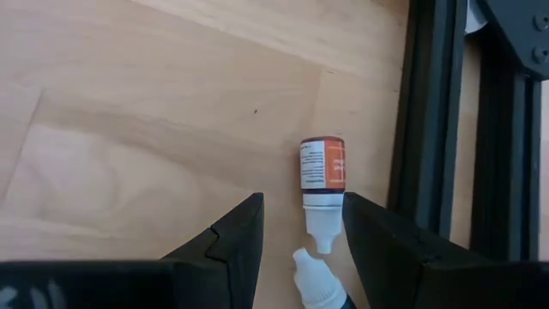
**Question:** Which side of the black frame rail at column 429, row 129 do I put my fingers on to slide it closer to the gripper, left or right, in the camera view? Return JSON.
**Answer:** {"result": "right"}

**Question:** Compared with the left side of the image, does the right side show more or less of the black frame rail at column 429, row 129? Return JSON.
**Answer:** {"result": "more"}

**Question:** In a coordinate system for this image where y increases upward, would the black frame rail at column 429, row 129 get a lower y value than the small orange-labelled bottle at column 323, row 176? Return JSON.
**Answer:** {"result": "no"}

